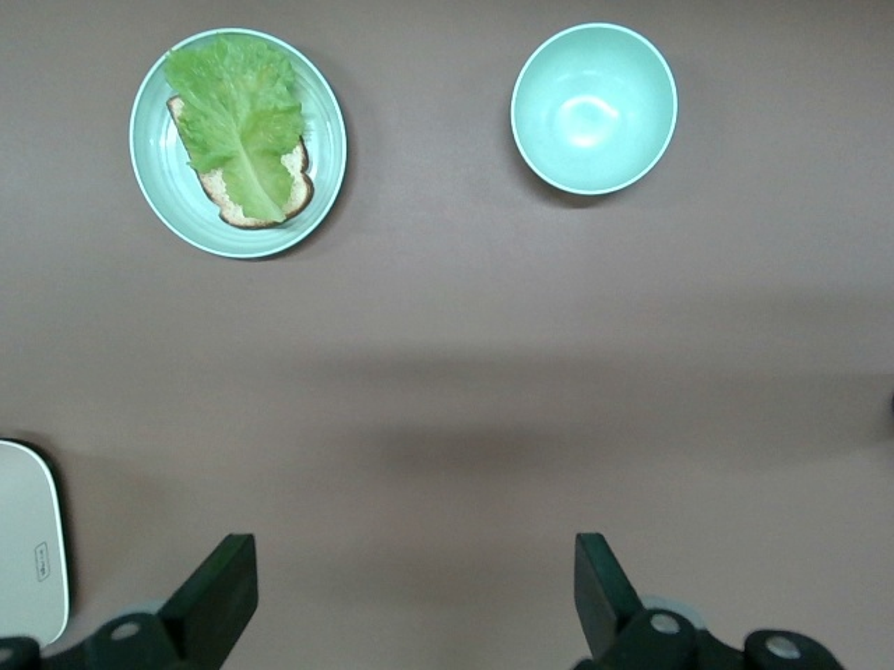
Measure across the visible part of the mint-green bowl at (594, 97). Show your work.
Physical size ≈ 13.5 cm
Edges: (511, 108), (676, 108)
Size in the image = 676 − 511 = 165 px
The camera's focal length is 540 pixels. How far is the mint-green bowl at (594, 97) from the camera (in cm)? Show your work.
Depth = focal length × physical size / size in the image = 540 × 13.5 / 165 = 44.2 cm
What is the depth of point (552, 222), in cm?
51.1
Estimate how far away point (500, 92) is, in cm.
49.5
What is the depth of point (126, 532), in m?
0.58
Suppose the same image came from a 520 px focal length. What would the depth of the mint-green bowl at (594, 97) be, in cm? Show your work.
Depth = focal length × physical size / size in the image = 520 × 13.5 / 165 = 42.5 cm
